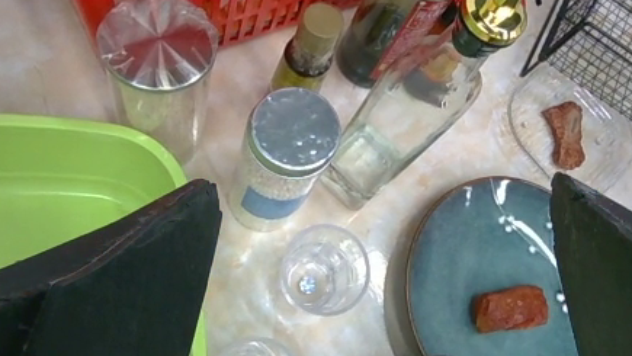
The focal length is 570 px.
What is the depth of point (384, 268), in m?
0.486
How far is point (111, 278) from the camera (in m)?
0.092
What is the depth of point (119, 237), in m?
0.101
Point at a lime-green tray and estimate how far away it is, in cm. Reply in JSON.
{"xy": [3, 189], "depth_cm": 41.0}
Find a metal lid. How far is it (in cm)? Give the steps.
Location: (159, 41)
Opposite edges: (98, 42), (217, 42)
Span in the image = 217 - 98 = 119 px
True span ≈ 6.8 cm
Distance from the camera = focal length · true span / span in the image = 570 · 6.8 / 119 = 32.6 cm
